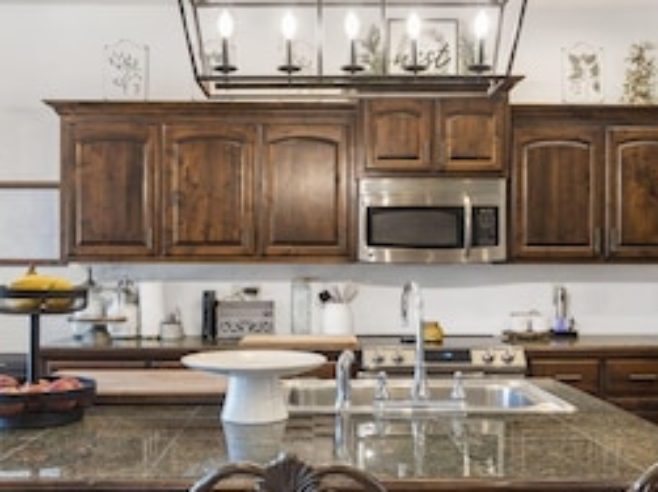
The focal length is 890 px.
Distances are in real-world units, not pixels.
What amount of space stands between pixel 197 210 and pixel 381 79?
232 cm

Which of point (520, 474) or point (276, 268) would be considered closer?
point (520, 474)

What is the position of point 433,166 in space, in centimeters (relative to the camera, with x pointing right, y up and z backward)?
(55, 41, -470)

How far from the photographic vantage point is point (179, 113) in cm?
469

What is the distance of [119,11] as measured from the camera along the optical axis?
506cm

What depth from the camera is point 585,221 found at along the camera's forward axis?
15.6 feet

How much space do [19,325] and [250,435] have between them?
330cm

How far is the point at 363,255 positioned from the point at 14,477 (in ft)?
10.5

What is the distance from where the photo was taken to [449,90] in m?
2.70

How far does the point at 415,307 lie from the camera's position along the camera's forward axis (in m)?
2.56

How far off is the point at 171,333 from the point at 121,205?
0.75 meters

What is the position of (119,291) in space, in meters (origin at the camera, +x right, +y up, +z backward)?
(-1.17, -0.26, -4.95)

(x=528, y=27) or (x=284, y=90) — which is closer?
(x=284, y=90)

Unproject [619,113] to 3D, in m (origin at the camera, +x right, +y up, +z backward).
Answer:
(1.54, 0.69, -4.75)

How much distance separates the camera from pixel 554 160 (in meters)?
4.76

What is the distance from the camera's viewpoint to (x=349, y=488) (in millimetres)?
1618

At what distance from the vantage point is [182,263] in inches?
186

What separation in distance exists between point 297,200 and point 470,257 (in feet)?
3.16

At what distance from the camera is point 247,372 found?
2.06 metres

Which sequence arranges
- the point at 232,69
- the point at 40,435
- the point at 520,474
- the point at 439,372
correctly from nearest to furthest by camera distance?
1. the point at 520,474
2. the point at 40,435
3. the point at 232,69
4. the point at 439,372

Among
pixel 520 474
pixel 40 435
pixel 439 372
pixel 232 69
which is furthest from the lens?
pixel 439 372

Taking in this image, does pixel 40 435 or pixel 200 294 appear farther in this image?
pixel 200 294

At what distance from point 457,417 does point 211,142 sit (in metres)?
2.78
